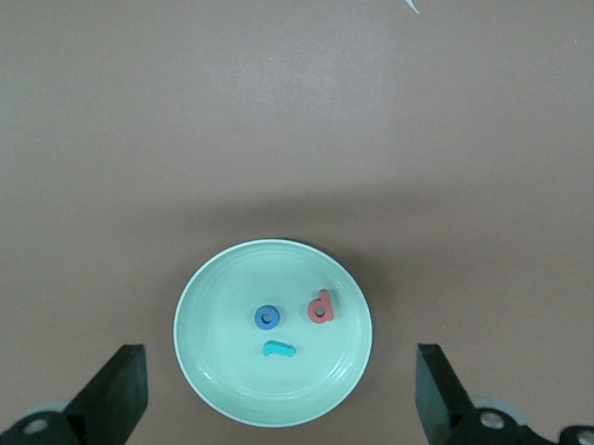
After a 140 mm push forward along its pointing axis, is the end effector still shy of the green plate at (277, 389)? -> Yes
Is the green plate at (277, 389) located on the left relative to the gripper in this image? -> Yes
